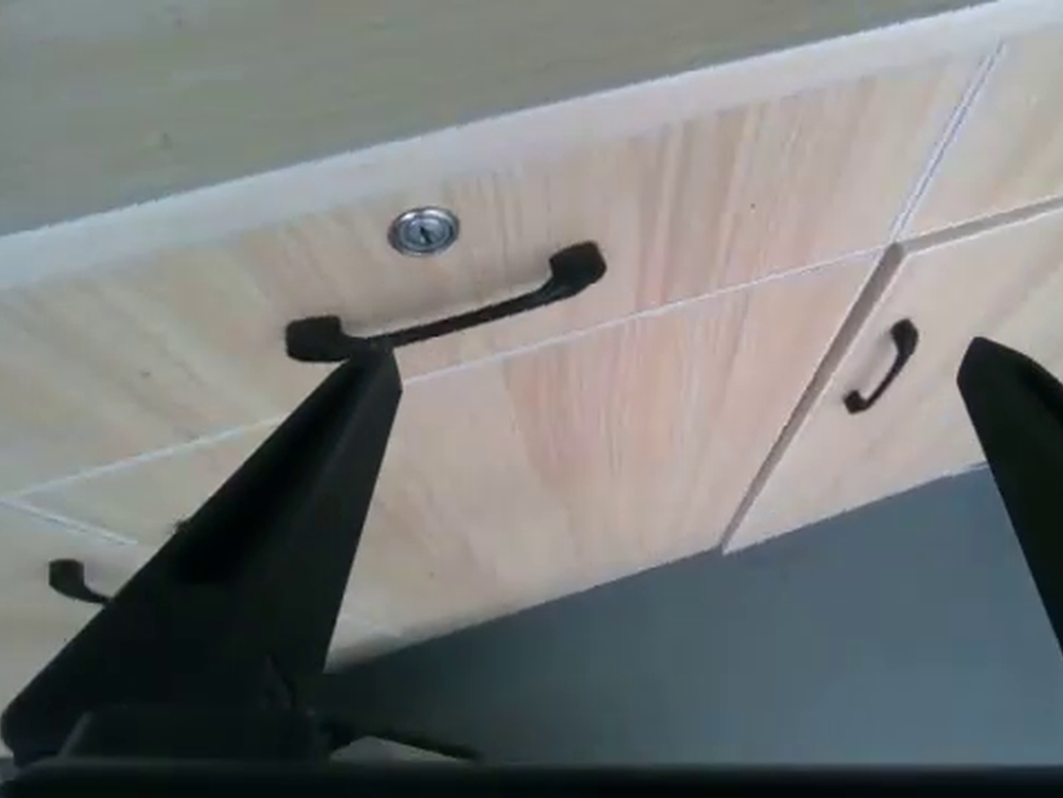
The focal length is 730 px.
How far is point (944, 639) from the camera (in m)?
1.074
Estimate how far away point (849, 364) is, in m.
0.537
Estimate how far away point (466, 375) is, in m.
0.353
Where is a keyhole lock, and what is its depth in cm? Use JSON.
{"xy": [424, 231], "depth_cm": 25.3}
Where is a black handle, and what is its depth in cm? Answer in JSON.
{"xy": [315, 340], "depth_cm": 27.5}
